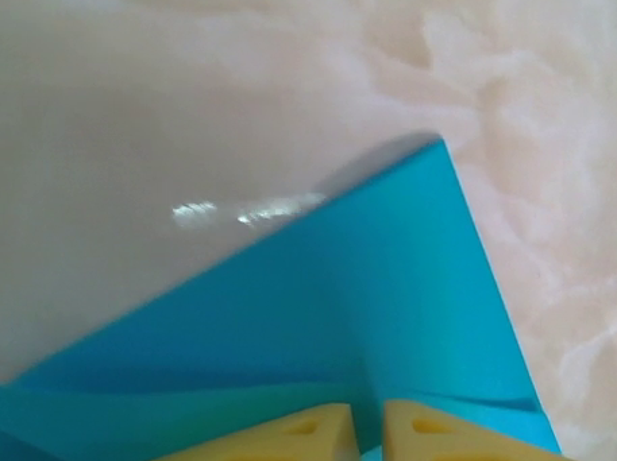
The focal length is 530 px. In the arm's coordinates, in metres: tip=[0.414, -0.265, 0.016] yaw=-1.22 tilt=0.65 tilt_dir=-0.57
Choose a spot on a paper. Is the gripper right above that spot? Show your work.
Paper: at (381, 293)
Where the gripper would land: (359, 421)
Error right in the picture: about 0.003 m
Error up in the picture: about 0.023 m
Picture right, in the arm's axes = (cos(yaw), sin(yaw)) = (cos(-1.22), sin(-1.22)) = (0.344, -0.939)
Picture up, in the arm's axes = (-sin(yaw), cos(yaw)) = (0.939, 0.344)
Move = error right * picture right + error up * picture up = 0.003 * (0.344, -0.939) + 0.023 * (0.939, 0.344) = (0.023, 0.005) m
Target = tip + move = (0.414, -0.265) + (0.023, 0.005) = (0.437, -0.260) m
Distance to move = sqrt(0.023^2 + 0.005^2) = 0.024 m
Lined up (within 0.02 m)? 0.024 >= 0.02, so no
